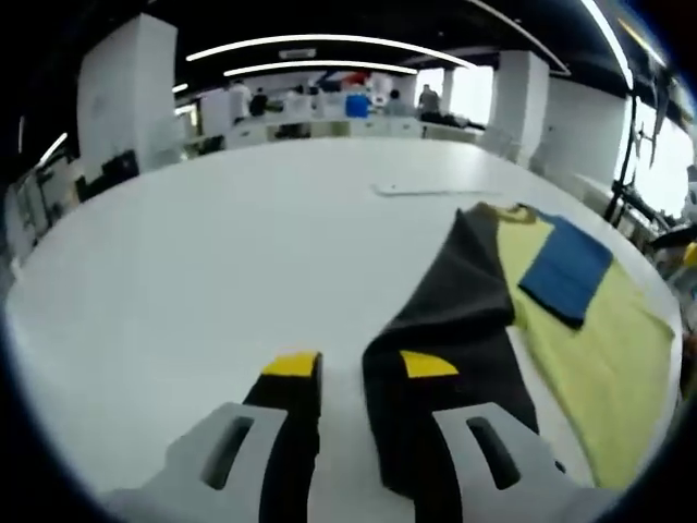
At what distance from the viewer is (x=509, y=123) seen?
2983 mm

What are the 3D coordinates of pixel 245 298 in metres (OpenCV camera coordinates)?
(-0.090, 0.034, 0.171)

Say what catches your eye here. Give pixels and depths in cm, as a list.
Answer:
- dark sleeve (452, 316): 14.3 cm
- strip (420, 192): 36.2 cm

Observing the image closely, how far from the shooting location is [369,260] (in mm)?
214

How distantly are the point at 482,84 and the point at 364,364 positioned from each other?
598.4 centimetres

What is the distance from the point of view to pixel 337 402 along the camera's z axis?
0.11m

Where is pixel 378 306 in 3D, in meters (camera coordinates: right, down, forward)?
(0.016, 0.038, 0.170)

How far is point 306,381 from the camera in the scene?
82mm

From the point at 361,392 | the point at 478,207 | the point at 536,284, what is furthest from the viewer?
the point at 478,207

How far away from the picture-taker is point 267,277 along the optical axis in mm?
192

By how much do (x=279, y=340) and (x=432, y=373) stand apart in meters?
0.10

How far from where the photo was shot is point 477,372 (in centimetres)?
11.8

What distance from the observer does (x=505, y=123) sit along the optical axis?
10.062 ft

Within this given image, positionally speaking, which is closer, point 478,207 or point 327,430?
point 327,430

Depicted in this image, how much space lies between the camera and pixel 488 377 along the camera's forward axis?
11.4 cm

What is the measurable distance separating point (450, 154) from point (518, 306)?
2.217 feet

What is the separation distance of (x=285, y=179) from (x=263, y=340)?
1.096 feet

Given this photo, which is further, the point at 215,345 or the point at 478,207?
the point at 478,207
